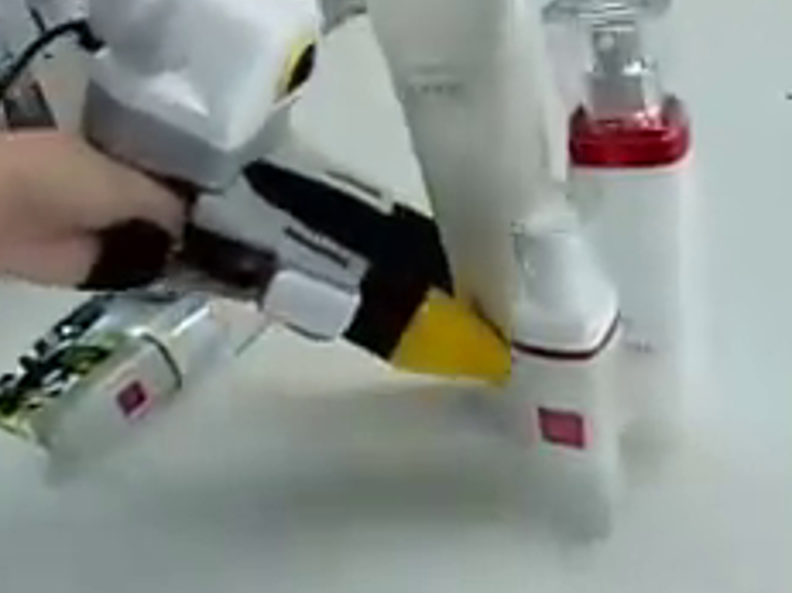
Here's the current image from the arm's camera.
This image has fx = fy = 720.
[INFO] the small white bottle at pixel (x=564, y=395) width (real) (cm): 3.0
